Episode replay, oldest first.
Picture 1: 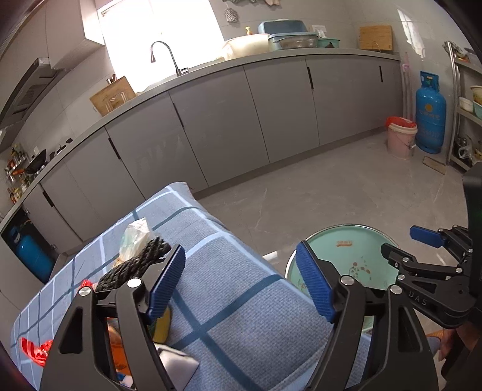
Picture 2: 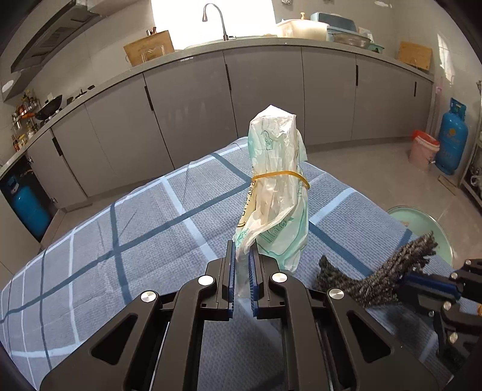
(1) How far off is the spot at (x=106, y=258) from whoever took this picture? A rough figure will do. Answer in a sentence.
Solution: The distance from the camera to the spot at (x=106, y=258) is 7 in.
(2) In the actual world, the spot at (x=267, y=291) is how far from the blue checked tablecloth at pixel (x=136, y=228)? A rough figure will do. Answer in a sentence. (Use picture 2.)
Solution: The vector from the spot at (x=267, y=291) to the blue checked tablecloth at pixel (x=136, y=228) has a length of 8 in.
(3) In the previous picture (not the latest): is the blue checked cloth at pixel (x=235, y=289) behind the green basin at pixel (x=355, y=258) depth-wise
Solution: no
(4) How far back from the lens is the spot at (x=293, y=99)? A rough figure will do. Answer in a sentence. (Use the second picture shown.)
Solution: The depth of the spot at (x=293, y=99) is 37 in.
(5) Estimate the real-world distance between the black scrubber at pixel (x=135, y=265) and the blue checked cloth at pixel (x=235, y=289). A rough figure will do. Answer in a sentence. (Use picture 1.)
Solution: The segment joining the black scrubber at pixel (x=135, y=265) and the blue checked cloth at pixel (x=235, y=289) has a length of 5 in.
